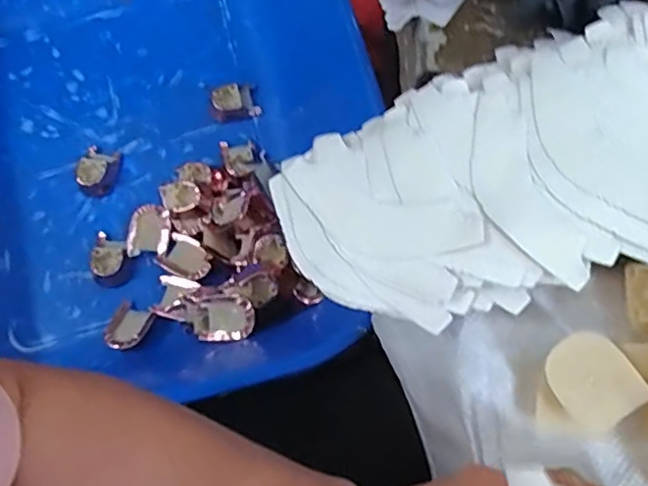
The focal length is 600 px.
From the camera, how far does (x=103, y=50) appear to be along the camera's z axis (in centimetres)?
70.6

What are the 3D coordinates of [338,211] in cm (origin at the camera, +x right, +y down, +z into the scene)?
(0.9, -1.8, 33.7)

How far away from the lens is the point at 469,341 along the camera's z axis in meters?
0.32

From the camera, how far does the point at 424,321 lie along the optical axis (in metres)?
0.32

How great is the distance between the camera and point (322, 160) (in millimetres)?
348

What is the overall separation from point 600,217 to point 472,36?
0.536 ft

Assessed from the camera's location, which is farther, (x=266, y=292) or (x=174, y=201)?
(x=174, y=201)

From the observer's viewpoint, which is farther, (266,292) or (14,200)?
(14,200)

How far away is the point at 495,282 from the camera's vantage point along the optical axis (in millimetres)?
312

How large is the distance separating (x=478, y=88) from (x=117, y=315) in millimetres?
438

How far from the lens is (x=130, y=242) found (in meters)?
0.62

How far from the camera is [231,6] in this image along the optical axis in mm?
717

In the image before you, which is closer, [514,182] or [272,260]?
[514,182]

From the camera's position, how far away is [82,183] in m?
0.65

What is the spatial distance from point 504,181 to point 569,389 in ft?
0.37

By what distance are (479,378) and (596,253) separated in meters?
0.09

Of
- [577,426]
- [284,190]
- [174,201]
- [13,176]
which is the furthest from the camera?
[13,176]

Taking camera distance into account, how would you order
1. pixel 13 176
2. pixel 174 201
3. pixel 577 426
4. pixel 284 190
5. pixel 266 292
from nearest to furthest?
1. pixel 577 426
2. pixel 284 190
3. pixel 266 292
4. pixel 174 201
5. pixel 13 176

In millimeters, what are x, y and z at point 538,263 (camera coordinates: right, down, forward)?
(113, 11, 308)

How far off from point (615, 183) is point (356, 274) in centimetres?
14.8

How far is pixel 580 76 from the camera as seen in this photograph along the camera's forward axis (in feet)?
1.07

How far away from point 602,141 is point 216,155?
1.431ft

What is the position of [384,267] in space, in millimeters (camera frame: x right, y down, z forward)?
(34, 13, 330)
